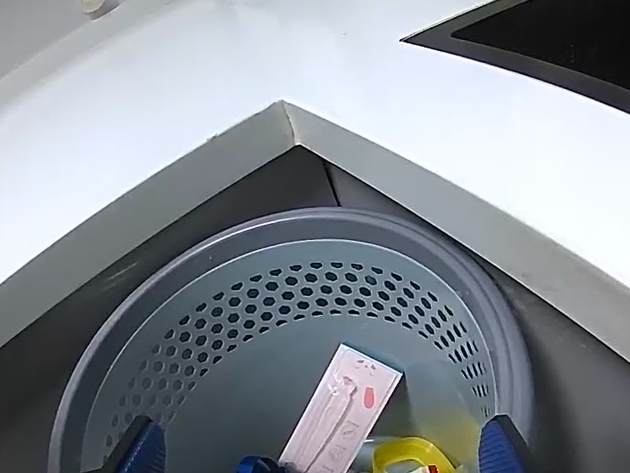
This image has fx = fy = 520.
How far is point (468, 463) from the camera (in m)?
0.391
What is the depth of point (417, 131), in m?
0.239
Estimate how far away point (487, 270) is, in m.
0.258
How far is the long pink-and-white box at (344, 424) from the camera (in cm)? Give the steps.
True span ≈ 5.5 cm
Endpoints: (307, 404), (367, 437)
Span in the image = √((367 - 307)² + (437 - 404)²) = 68 px
Depth = focal length · true span / span in the image = 520 · 5.5 / 68 = 42.1 cm
